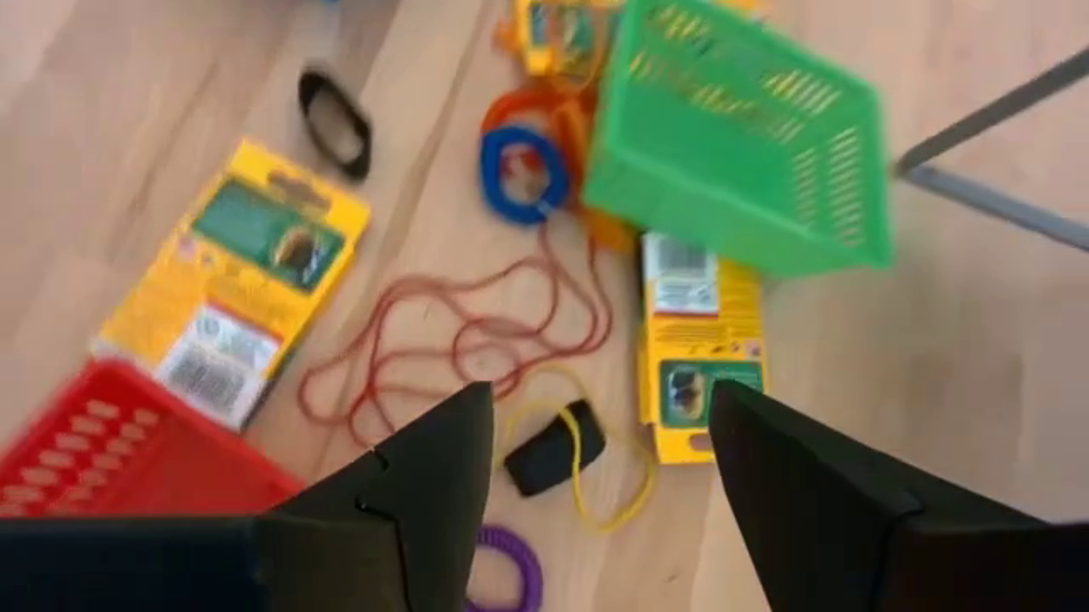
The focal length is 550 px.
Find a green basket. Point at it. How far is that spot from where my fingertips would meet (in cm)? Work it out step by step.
Where the fingertips would meet: at (601, 401), depth ≈ 10.9 cm
Green basket: at (739, 150), depth ≈ 32.7 cm
Forward = object depth - fingertip depth = 32.7 - 10.9 = 21.8 cm
Right of the fingertips ≈ 10.4 cm
Down from the fingertips ≈ -11.3 cm
Straight-line distance = √(forward² + right² + down²) = √(21.8² + 10.4² + (-11.3)²) = 26.7 cm
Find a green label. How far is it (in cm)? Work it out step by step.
Location: (259, 228)
Edge pixels: (211, 199), (327, 268)
Size in pixels = √((327 - 211)² + (268 - 199)²) = 135 px
True size ≈ 6.1 cm
Distance = focal length · true size / size in pixels = 550 · 6.1 / 135 = 24.9 cm
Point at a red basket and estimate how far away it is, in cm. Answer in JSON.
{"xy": [123, 453], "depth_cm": 22.2}
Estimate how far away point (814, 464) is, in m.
0.071
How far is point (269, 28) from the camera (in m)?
0.284
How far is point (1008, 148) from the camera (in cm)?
37.6
